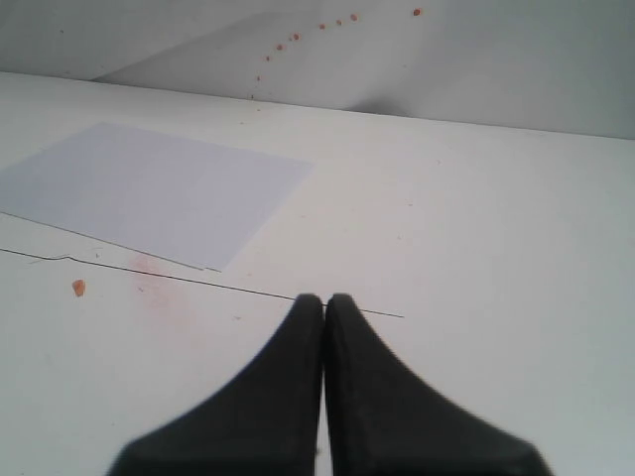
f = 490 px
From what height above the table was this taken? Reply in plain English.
The camera is at 266 mm.

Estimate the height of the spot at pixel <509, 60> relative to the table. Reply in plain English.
Its height is 89 mm.

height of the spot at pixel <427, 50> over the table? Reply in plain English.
It's 93 mm up.

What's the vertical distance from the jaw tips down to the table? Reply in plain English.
The drop is 171 mm.

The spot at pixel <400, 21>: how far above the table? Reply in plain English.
It's 127 mm up.

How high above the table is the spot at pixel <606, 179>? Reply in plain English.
Its height is 0 mm.

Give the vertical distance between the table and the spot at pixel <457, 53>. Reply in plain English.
It's 93 mm up.

